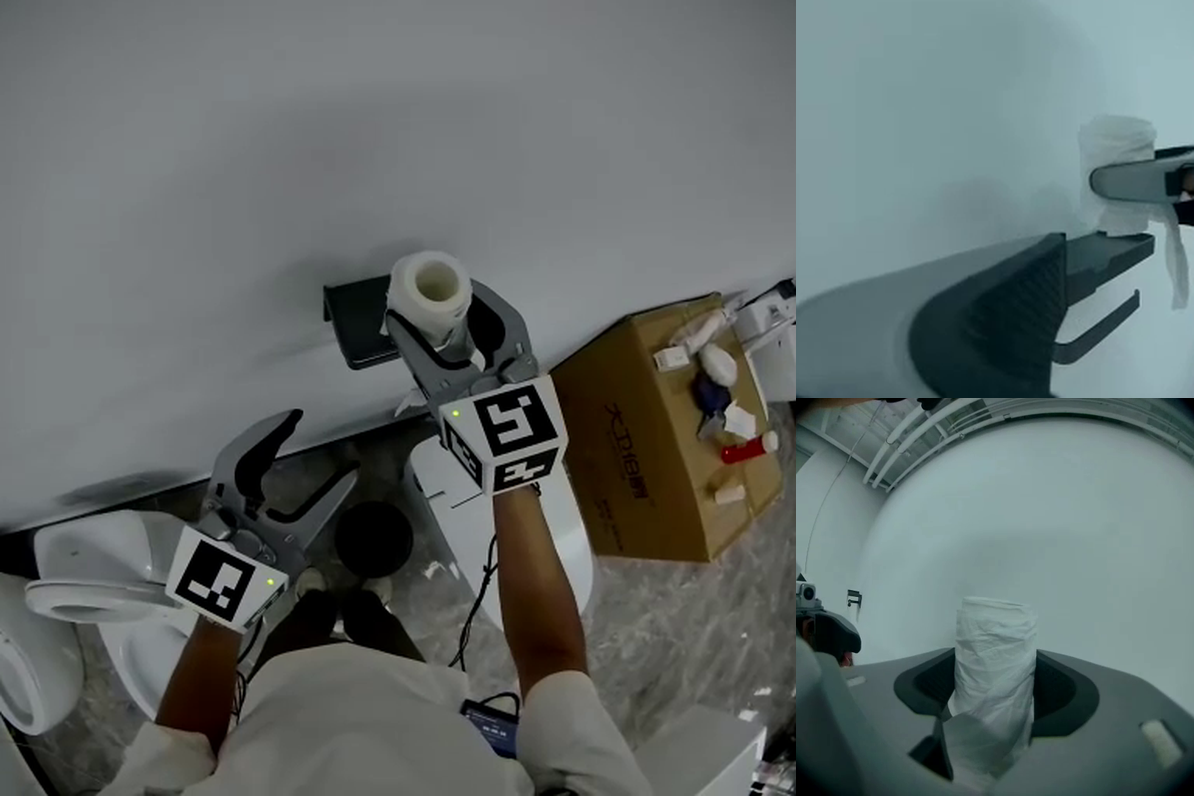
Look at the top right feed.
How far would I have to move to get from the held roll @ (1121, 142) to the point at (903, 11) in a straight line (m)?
Roughly 0.208 m.
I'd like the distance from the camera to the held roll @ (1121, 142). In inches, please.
Roughly 8.4 in.
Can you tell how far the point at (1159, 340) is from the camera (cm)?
Roughly 51.5 cm.
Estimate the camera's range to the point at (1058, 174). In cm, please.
Roughly 30.0 cm.
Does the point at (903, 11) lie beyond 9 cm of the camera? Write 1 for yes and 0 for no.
1
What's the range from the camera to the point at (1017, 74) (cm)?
Roughly 25.1 cm.
